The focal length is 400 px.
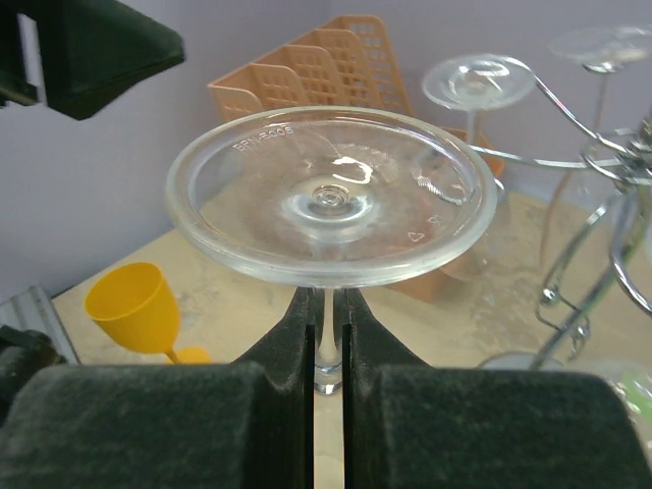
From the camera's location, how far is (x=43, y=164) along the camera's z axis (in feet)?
2.026

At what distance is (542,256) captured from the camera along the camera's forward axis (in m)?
0.593

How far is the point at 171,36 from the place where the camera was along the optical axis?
0.176 m

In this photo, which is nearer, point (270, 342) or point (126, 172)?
point (270, 342)

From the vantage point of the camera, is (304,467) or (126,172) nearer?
(304,467)

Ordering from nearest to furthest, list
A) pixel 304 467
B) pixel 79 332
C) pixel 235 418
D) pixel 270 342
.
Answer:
pixel 235 418 < pixel 304 467 < pixel 270 342 < pixel 79 332

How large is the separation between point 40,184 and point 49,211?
0.047 metres

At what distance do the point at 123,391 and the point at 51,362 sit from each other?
1.697 ft

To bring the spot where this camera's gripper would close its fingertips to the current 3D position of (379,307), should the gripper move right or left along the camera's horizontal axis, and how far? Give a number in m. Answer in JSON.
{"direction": "right", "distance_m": 0.067}

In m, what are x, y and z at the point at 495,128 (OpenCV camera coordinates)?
(0.289, -0.215, 0.705)

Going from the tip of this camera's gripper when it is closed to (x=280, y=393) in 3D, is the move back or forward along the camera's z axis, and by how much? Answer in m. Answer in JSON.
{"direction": "back", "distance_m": 0.106}

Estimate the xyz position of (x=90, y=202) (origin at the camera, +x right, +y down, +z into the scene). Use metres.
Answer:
(-0.421, -0.083, 0.687)

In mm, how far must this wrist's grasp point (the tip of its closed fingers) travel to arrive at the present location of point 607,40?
281

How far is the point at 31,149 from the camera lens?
1.962ft

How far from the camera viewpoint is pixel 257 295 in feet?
2.013

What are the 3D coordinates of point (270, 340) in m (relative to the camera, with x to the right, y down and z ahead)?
(-0.014, 0.021, 0.092)

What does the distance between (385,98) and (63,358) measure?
0.666 m

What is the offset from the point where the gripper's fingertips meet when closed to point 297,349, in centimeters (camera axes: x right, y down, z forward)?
(-0.6, 0.5, -6.5)

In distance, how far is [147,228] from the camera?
778mm

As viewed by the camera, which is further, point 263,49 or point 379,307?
point 263,49

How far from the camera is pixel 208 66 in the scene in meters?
0.724

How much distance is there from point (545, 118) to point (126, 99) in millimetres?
682

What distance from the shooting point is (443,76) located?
10.76 inches

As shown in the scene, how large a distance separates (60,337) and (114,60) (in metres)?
0.567

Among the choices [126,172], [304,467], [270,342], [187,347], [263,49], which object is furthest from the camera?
[263,49]

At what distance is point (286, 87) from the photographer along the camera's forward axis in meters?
0.561

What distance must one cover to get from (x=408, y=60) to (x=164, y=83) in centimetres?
45.0
